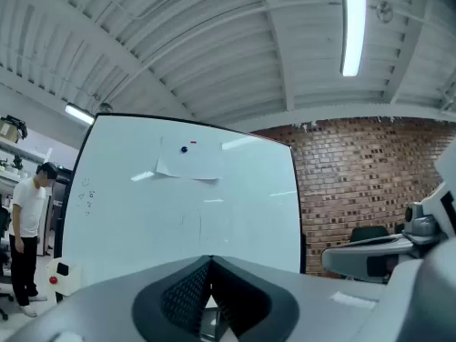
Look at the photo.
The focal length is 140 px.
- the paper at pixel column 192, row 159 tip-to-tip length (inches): 11.5
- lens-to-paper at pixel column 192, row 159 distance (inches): 24.0
